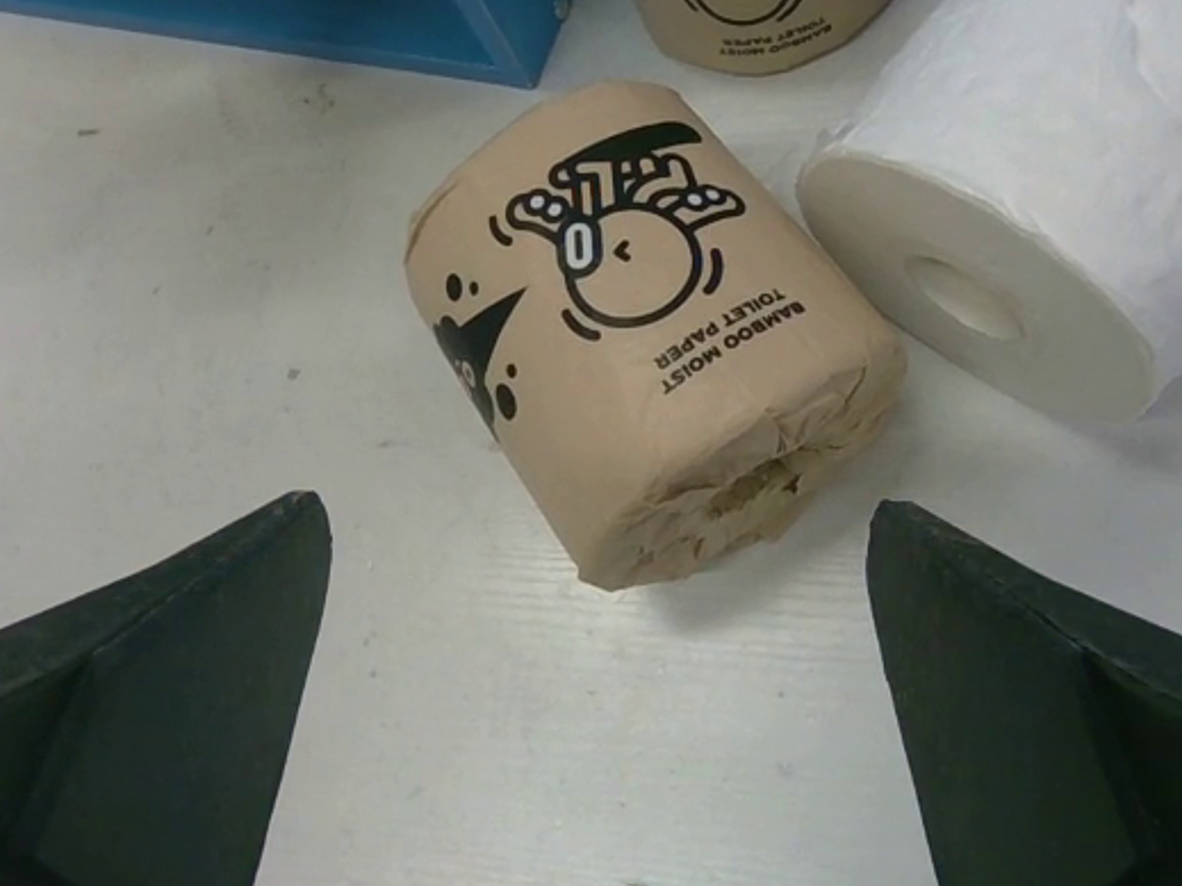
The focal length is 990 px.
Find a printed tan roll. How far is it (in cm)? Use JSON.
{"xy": [672, 351], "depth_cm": 23.8}
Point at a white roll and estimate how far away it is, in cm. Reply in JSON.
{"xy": [1053, 192], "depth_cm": 21.5}
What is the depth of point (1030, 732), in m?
0.092
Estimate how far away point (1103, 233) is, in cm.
21.4
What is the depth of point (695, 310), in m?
0.240
